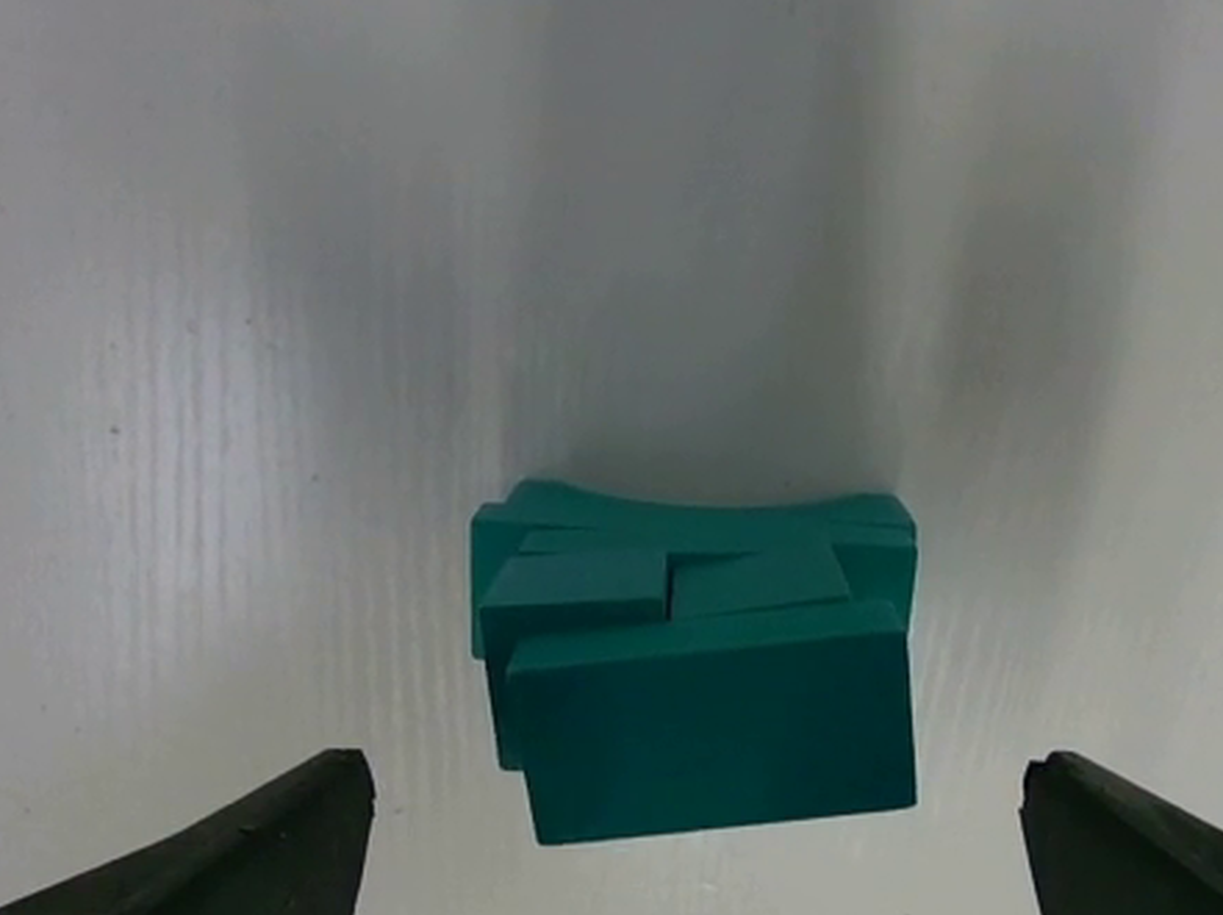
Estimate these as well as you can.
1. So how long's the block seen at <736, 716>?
4.9 centimeters
